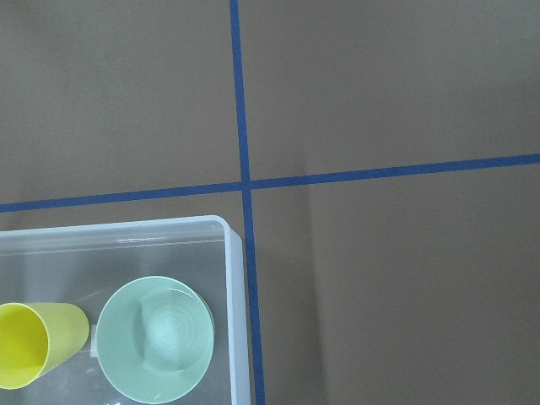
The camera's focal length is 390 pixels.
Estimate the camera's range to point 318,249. 16.5 in.
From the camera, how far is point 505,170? 15.9 in.
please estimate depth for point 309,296 16.3 in.
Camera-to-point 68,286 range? 17.7 in.
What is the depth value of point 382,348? 15.7 in.
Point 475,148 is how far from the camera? 16.2 in.
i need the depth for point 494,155 16.1 in.
